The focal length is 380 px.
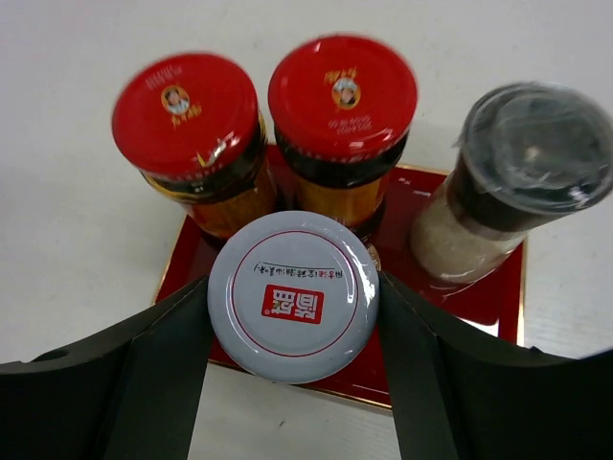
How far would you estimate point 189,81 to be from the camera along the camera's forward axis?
16.7 centimetres

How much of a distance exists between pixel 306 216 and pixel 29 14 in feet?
1.488

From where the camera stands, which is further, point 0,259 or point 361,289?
point 0,259

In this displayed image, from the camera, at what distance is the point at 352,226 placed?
0.234 metres

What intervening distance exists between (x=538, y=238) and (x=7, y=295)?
399mm

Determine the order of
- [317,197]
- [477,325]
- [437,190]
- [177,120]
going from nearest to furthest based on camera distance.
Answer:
[177,120] < [317,197] < [437,190] < [477,325]

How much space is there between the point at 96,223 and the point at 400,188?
9.57 inches

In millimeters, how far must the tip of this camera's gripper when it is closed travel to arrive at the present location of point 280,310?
27

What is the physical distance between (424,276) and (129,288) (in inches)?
8.47

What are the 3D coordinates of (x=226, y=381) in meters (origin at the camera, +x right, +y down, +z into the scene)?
(-0.055, 0.099, 0.251)

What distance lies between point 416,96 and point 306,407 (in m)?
0.196

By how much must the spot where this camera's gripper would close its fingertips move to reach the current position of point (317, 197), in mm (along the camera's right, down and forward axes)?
(10, -38, 52)

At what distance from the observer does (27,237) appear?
29.9 cm

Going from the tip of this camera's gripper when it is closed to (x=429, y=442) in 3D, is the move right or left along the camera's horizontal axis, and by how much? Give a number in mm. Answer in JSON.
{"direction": "right", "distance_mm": 32}

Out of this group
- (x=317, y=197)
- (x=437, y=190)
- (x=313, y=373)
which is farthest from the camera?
(x=437, y=190)

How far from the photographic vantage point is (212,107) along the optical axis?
0.528 ft

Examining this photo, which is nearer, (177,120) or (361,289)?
(361,289)

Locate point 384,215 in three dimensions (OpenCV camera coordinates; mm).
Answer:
(58, -14, 285)

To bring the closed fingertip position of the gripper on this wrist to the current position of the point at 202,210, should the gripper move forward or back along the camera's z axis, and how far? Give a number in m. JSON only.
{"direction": "forward", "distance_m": 0.044}

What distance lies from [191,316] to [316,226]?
5.1cm

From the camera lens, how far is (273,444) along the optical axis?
236 millimetres

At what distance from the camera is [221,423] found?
0.242 metres

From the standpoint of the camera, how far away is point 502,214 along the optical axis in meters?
0.157

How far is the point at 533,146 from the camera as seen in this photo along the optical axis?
0.487 feet

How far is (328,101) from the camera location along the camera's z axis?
159mm

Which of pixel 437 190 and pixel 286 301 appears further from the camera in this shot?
pixel 437 190

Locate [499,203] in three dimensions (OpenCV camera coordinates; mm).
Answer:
(77, -12, 150)
